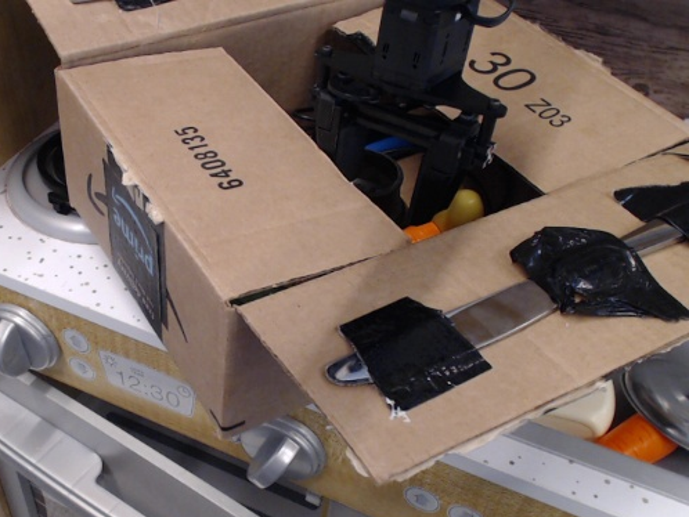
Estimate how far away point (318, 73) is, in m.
0.430
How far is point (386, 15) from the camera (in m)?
0.384
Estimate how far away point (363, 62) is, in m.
0.413
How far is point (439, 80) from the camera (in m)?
0.403
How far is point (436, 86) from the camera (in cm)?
39.8
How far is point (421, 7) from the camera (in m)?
0.372
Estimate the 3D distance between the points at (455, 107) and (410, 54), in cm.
3.2
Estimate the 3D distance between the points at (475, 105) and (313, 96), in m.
0.089
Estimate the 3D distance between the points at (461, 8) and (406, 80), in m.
0.040
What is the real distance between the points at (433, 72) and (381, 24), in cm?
3.3
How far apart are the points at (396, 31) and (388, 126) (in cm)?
4.8
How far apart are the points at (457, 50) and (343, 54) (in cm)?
5.5
